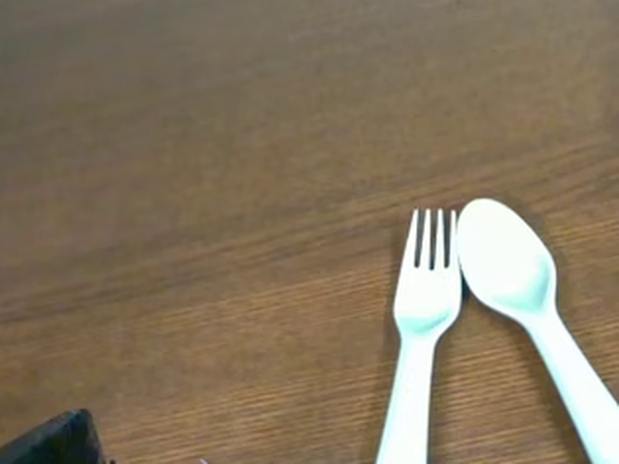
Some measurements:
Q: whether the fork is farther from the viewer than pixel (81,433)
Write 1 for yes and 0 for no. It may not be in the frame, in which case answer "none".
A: 1
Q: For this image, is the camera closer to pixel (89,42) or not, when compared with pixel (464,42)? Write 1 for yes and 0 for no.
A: 0
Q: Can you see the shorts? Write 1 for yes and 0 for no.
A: 0
